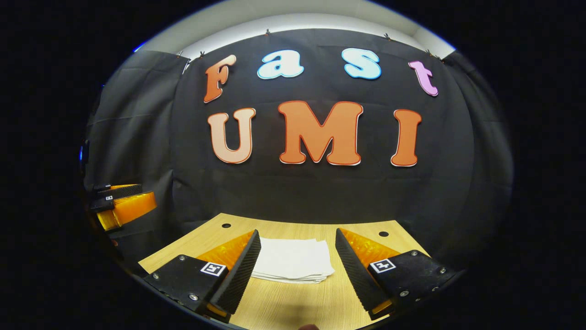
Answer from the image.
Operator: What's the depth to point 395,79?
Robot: about 18.6 inches
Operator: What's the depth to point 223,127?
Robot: about 26.7 inches
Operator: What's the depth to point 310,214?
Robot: about 29.6 inches
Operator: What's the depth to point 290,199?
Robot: about 29.2 inches
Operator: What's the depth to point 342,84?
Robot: about 21.2 inches
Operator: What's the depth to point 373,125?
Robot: about 22.5 inches
